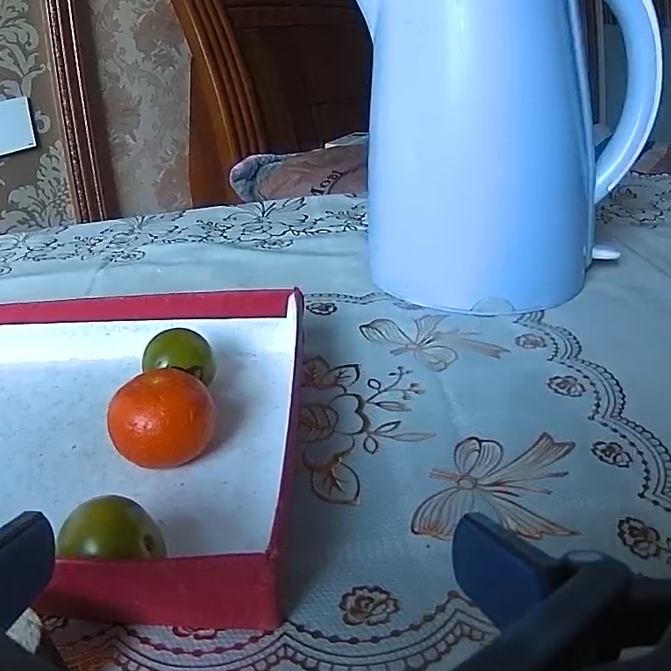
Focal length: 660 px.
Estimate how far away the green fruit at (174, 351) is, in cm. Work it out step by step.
Physical size ≈ 3.2 cm
Endpoints: (146, 345), (214, 360)
Apparent size = √((214 - 146)² + (360 - 345)²) = 70 px
Depth = focal length × physical size / apparent size = 660 × 3.2 / 70 = 30.2 cm
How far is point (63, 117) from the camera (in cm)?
103.8
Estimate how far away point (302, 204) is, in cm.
62.7
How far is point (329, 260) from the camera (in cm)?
47.1
